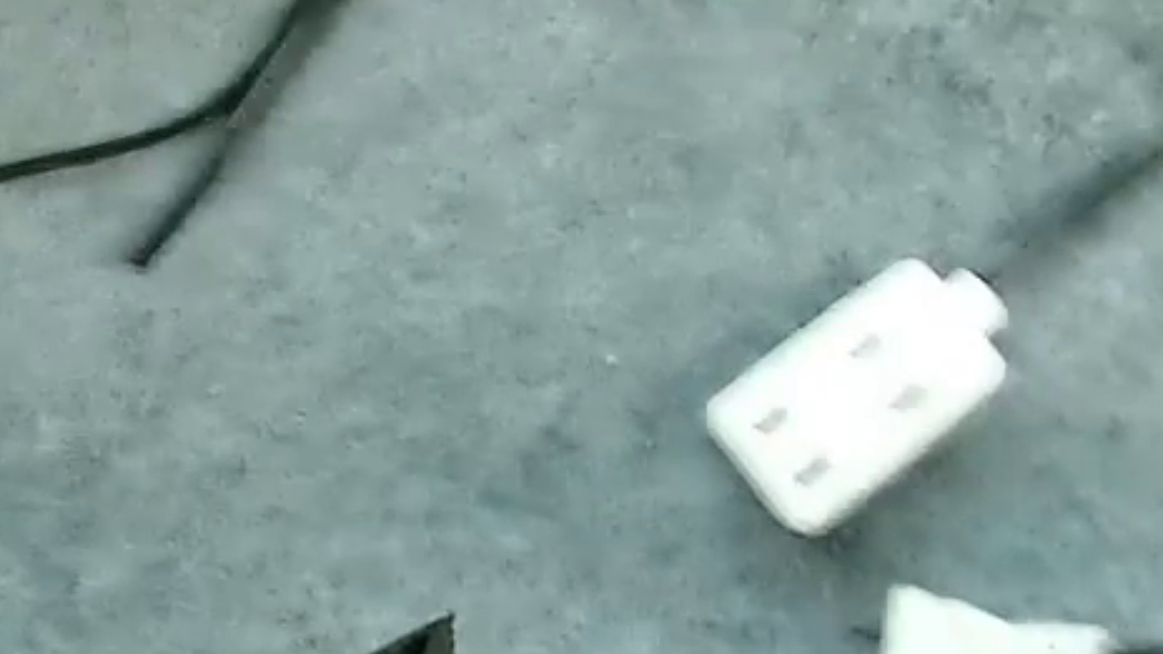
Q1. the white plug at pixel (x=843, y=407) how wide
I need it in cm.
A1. 3.1 centimeters

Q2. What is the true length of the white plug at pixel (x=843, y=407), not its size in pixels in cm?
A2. 5.7 centimeters

